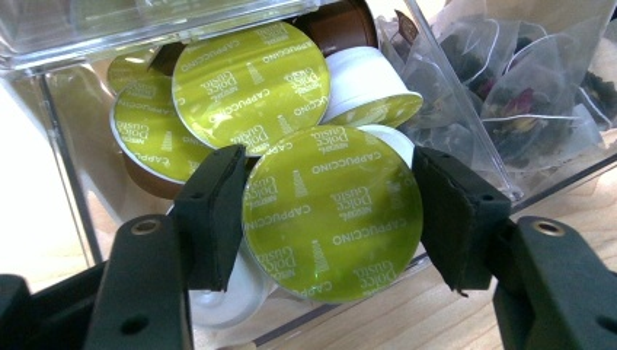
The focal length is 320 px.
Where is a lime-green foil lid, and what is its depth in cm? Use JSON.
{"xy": [332, 204], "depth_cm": 8.0}
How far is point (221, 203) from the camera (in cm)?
7.3
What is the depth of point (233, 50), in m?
0.107
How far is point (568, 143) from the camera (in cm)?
13.8
